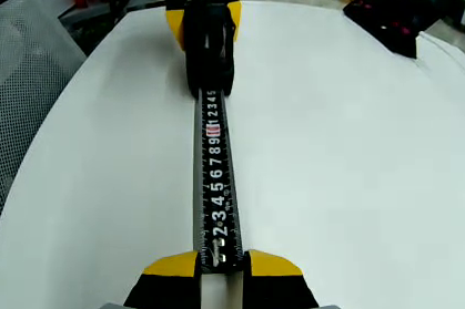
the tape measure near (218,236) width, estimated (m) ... 0.024
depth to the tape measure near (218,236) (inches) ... 4.8
